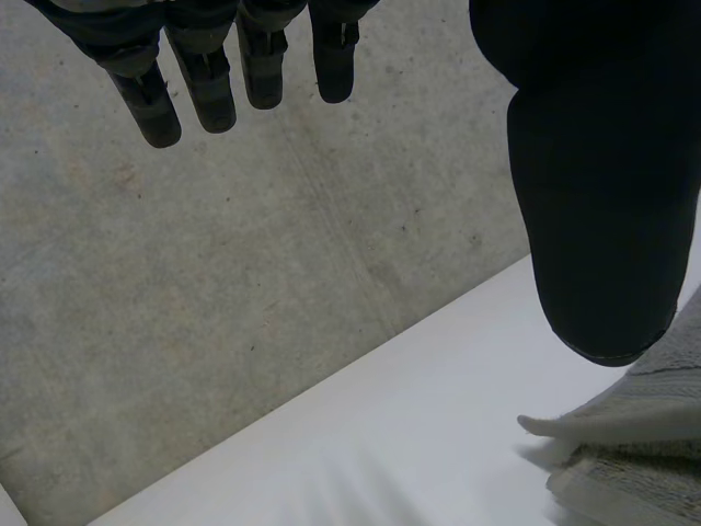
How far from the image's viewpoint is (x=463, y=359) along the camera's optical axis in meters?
0.547

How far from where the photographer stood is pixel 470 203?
76.4 centimetres

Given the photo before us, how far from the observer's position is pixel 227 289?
64.9 cm

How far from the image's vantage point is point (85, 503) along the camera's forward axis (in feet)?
1.940

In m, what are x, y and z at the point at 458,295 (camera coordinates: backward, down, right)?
(-0.752, 0.050, 0.187)

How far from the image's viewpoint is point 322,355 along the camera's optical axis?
0.687 m

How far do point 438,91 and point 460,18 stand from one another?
147 millimetres

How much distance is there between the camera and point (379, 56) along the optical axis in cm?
72.3

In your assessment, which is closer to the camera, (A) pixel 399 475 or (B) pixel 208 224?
(A) pixel 399 475

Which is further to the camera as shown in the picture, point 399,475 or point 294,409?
point 294,409

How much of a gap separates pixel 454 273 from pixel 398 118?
282mm

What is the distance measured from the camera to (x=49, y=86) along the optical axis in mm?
589

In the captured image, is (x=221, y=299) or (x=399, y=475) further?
(x=221, y=299)

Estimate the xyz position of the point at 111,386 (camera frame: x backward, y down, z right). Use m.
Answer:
(-0.603, 0.169, -0.340)

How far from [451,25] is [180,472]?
851 millimetres

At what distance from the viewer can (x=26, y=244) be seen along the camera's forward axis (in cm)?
57.8

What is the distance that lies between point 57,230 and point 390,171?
0.503 meters
